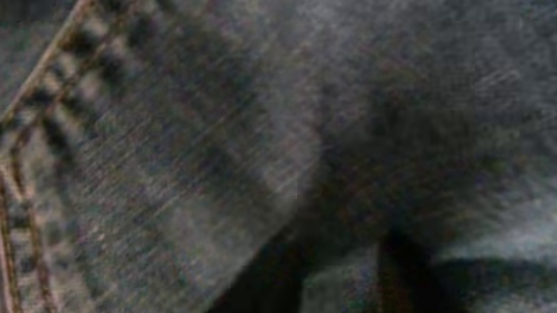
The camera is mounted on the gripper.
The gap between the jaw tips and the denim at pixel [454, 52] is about 4.9 cm.
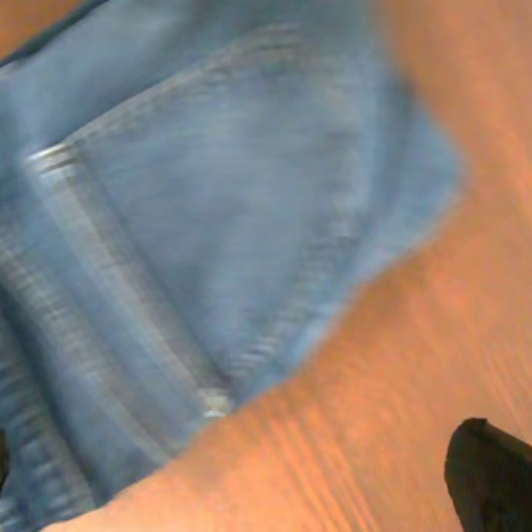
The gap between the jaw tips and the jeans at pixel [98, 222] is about 15.7 cm.
